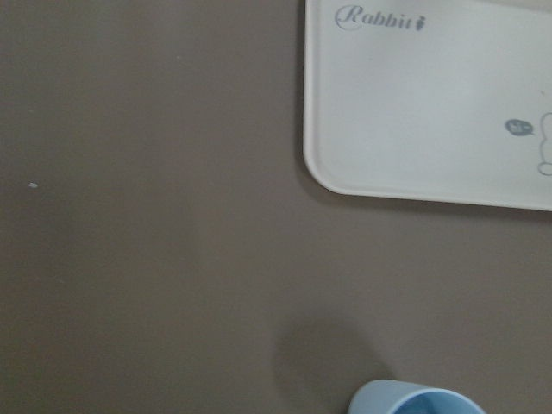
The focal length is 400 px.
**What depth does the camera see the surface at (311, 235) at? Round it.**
32 centimeters

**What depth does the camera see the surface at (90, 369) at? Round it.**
28 centimeters

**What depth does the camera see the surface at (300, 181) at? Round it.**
33 centimeters

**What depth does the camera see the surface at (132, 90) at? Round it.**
33 centimeters

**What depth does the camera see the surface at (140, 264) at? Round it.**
30 centimeters

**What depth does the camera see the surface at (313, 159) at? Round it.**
33 centimeters

